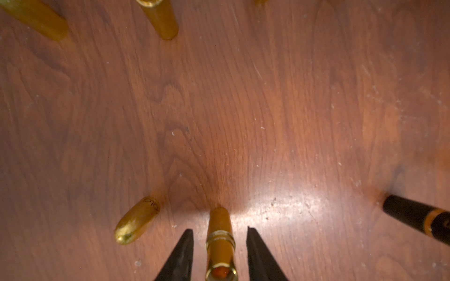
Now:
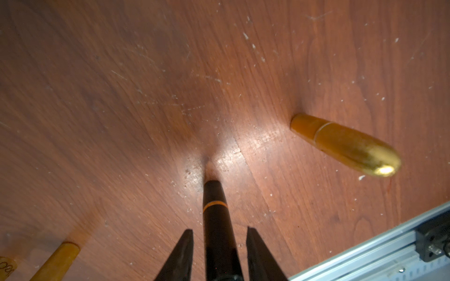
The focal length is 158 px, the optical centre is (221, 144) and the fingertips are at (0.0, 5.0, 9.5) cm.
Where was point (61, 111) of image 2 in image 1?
[306, 80]
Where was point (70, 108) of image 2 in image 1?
[315, 80]
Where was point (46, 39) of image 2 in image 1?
[330, 30]
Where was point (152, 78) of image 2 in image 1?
[388, 81]
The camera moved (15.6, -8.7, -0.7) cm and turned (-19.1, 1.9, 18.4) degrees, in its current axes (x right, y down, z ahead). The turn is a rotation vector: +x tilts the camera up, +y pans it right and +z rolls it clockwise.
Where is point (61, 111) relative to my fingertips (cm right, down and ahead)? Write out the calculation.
Match in image 1: (306, 80)
Lens distortion: small
Corrected for the turn = (306, 80) rotated by (19.1, -1.9, -18.4) degrees = (281, -23)
Shift in x = 281 - 61 = 220 px
Pixels from centre = 281 - 221 = 60 px
Depth = (focal length * move right - pixels from centre * move ahead) / shift = (158 * 15.6 - 60 * (-0.7)) / 220 = (2464.8 - (-42)) / 220 = 2506.8 / 220 = 11.4 cm
Right of the camera = (x - centre x) * depth / focal length = (61 - 221) * 11.4 / 158 = -11.5 cm
Down from the camera = (y - centre y) * depth / focal length = (111 - 144) * 11.4 / 158 = -2.4 cm
From the fingertips = (right, down, depth) - fingertips = (-11.5, -2.4, 11.4) - (0.0, 5.0, 9.5) = (-11.5, -7.4, 1.9) cm
Would the fingertips close on that exact spot? no
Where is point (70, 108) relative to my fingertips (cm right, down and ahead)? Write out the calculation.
Match in image 1: (315, 80)
Lens distortion: small
Corrected for the turn = (315, 80) rotated by (19.1, -1.9, -18.4) degrees = (291, -27)
Shift in x = 291 - 70 = 221 px
Pixels from centre = 291 - 221 = 70 px
Depth = (focal length * move right - pixels from centre * move ahead) / shift = (158 * 15.6 - 70 * (-0.7)) / 221 = (2464.8 - (-49)) / 221 = 2513.8 / 221 = 11.4 cm
Right of the camera = (x - centre x) * depth / focal length = (70 - 221) * 11.4 / 158 = -10.9 cm
Down from the camera = (y - centre y) * depth / focal length = (108 - 144) * 11.4 / 158 = -2.6 cm
From the fingertips = (right, down, depth) - fingertips = (-10.9, -2.6, 11.4) - (0.0, 5.0, 9.5) = (-10.9, -7.6, 1.9) cm
Would the fingertips close on that exact spot? no
